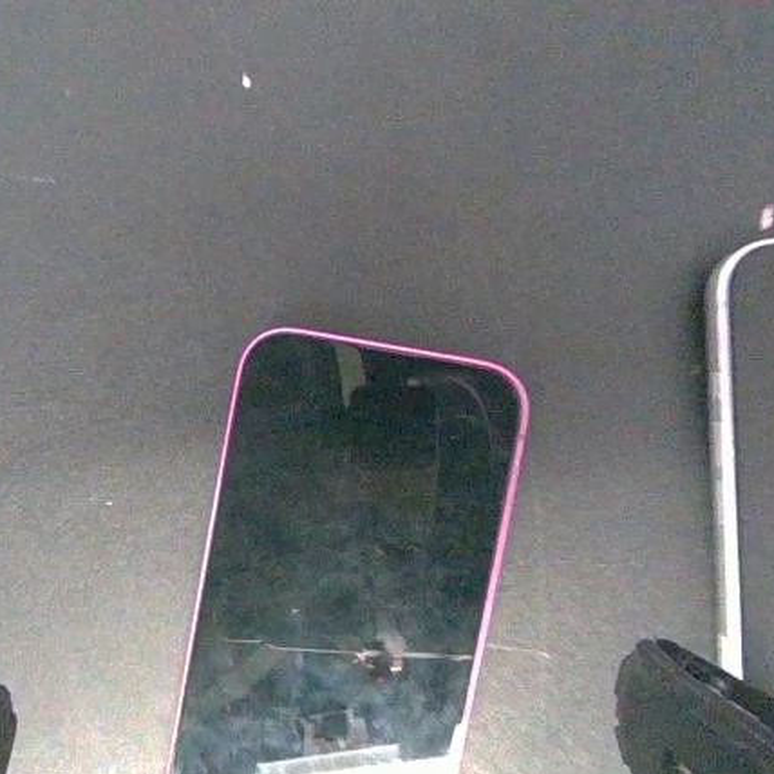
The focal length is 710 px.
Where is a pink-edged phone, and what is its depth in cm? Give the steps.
Position in the image: (355, 579)
Opposite edges: (198, 591), (484, 643)
Size in pixels = sqrt((484 - 198)**2 + (643 - 591)**2) = 291 px
Real size ~ 7.4 cm
Depth = focal length * real size / size in pixels = 710 * 7.4 / 291 = 18.1 cm
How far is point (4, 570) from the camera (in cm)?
19.0
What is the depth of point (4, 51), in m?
0.191
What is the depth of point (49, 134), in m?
0.190
